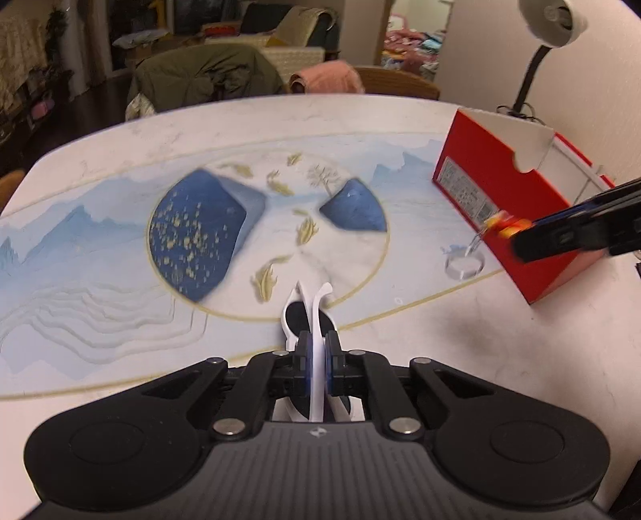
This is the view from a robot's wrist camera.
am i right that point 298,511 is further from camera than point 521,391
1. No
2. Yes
1.

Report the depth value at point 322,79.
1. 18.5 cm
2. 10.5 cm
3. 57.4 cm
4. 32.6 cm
3.

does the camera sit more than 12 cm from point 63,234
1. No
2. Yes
2.

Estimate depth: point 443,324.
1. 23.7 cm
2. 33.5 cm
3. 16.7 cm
1.

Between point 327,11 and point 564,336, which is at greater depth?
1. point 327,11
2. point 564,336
1.

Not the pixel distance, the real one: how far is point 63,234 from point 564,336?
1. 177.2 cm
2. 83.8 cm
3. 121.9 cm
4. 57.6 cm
4.

